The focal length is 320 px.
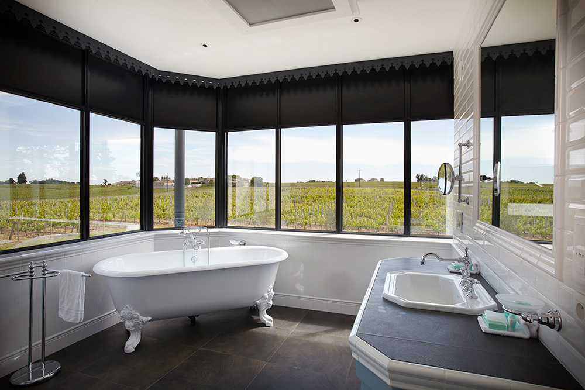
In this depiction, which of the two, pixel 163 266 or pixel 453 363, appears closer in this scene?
pixel 453 363

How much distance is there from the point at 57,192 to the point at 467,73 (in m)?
3.62

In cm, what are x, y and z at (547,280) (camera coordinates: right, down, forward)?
(92, 31, 116)

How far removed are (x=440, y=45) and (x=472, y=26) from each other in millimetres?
842

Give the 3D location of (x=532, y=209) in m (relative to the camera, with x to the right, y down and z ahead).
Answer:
(0.95, 0.06, 1.28)

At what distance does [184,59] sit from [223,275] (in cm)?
234

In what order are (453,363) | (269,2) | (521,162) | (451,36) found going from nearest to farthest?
(453,363) < (521,162) < (269,2) < (451,36)

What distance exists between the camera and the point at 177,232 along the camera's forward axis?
3.84 m

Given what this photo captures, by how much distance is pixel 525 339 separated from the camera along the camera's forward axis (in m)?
1.21

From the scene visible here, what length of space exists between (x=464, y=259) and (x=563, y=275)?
1.04 m

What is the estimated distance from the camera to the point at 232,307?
302 cm

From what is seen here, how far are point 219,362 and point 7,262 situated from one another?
174 cm

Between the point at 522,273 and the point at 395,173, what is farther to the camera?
the point at 395,173

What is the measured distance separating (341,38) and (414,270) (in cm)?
216

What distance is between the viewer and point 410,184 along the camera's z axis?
3516 mm

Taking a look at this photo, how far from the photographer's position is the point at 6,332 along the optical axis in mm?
2363

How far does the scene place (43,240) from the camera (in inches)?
109

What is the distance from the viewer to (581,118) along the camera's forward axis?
3.17ft

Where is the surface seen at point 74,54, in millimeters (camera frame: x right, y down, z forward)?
(-2031, -1314, 3006)

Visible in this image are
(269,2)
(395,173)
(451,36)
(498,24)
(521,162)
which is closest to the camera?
(521,162)

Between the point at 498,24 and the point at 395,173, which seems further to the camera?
the point at 395,173

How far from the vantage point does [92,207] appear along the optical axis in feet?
10.6

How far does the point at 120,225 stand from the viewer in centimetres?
356
